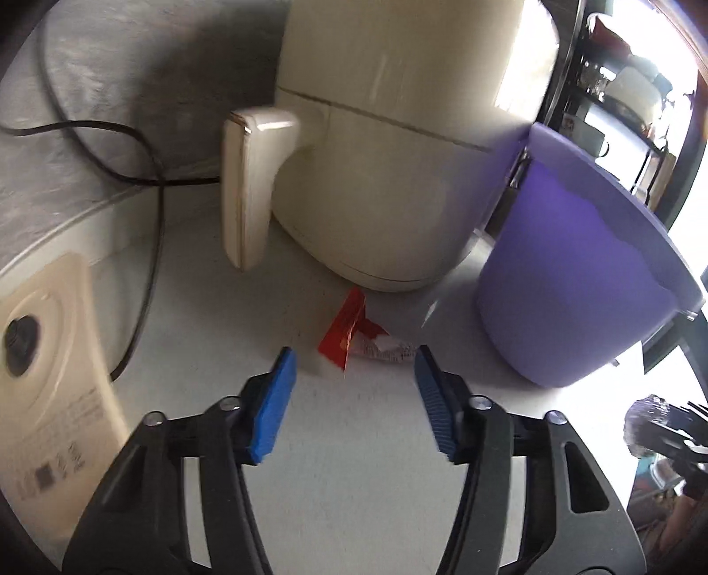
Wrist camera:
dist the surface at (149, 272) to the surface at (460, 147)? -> Estimated: 25.6cm.
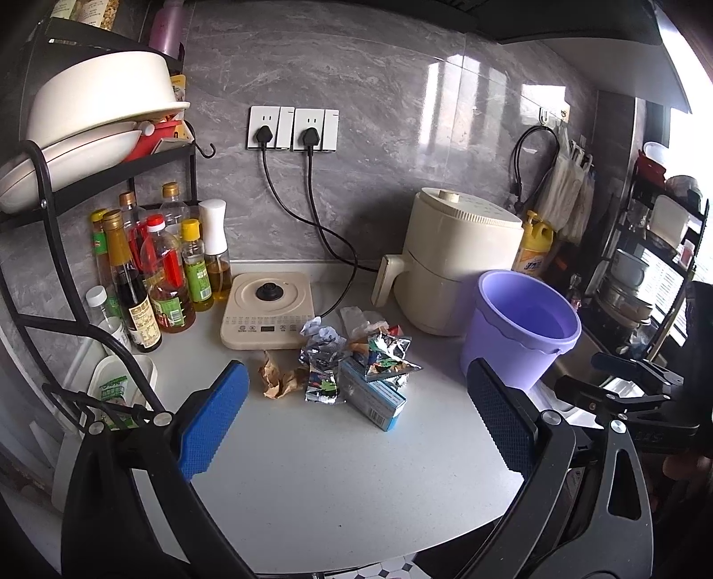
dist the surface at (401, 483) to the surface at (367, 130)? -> Estimated: 60.5cm.
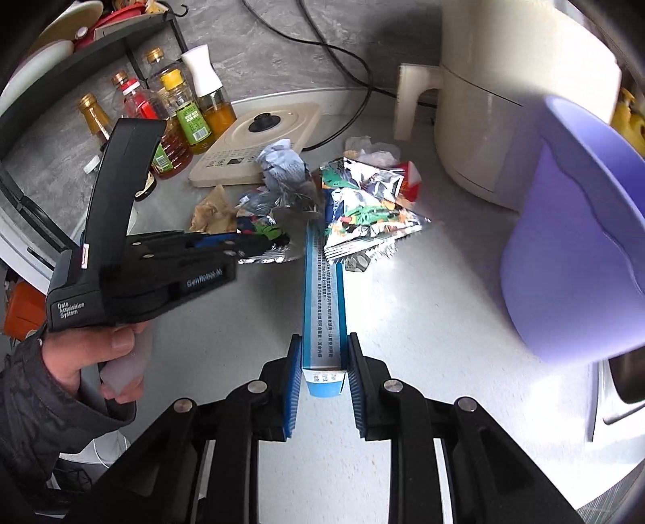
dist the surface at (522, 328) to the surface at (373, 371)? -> Estimated: 15.7cm.
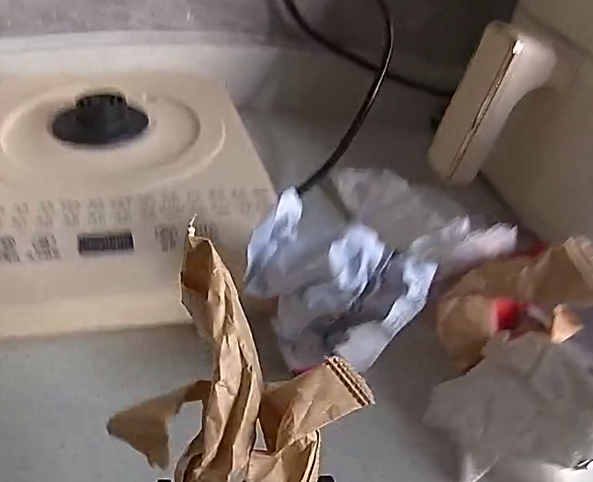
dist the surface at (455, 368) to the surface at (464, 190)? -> Estimated: 16.9cm.
